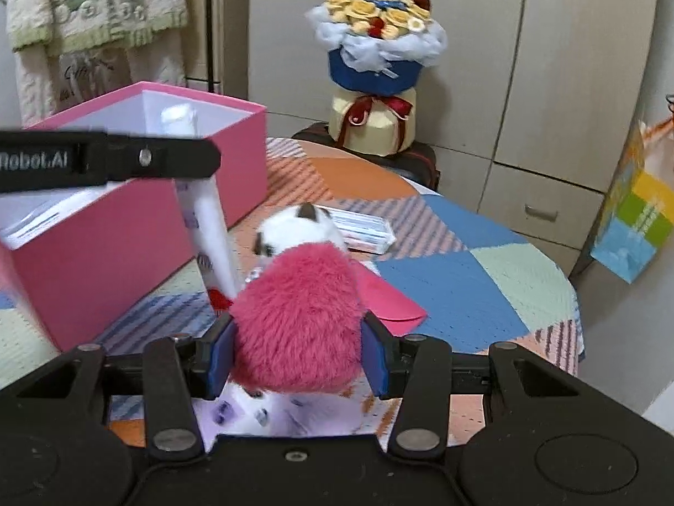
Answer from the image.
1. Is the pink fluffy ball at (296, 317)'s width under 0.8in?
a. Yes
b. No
b
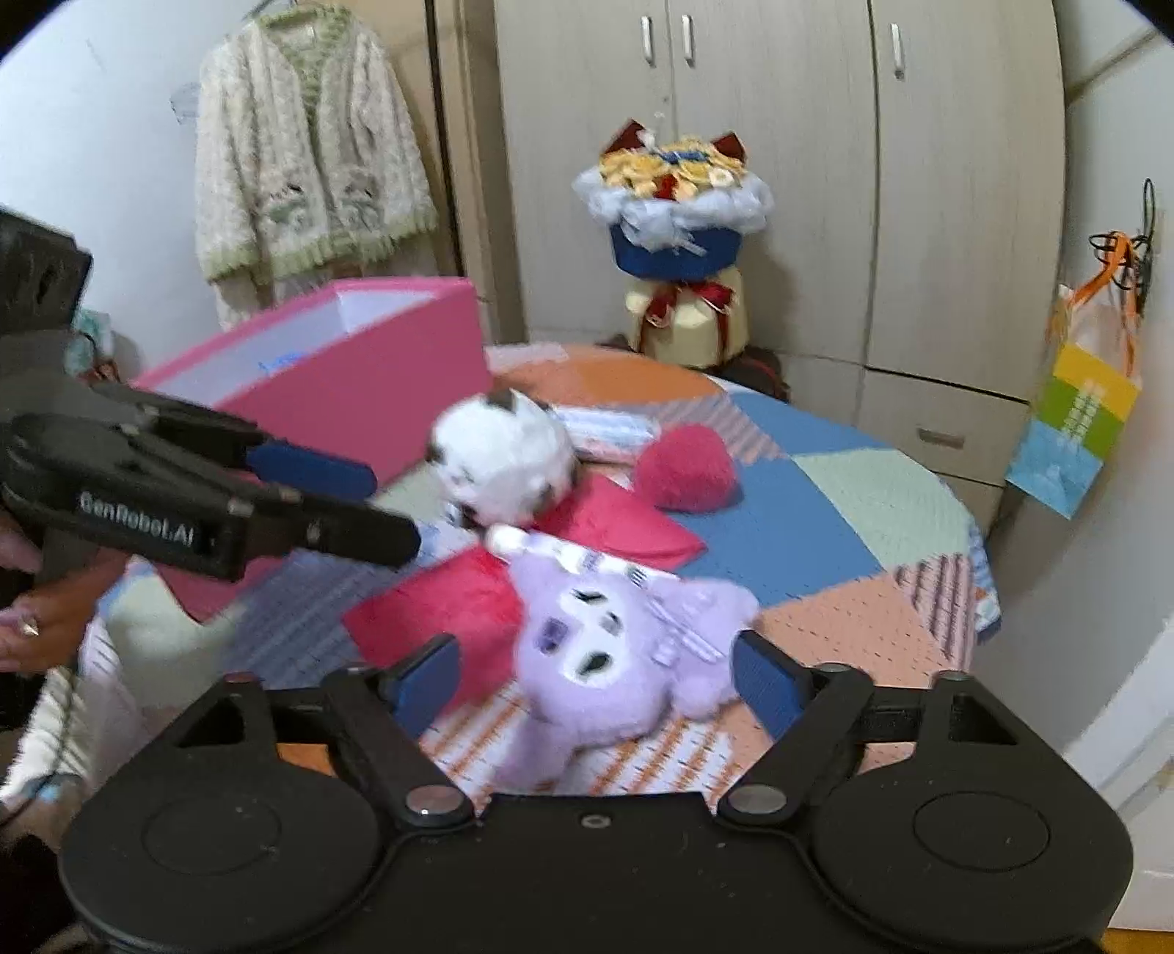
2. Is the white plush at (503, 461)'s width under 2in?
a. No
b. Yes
a
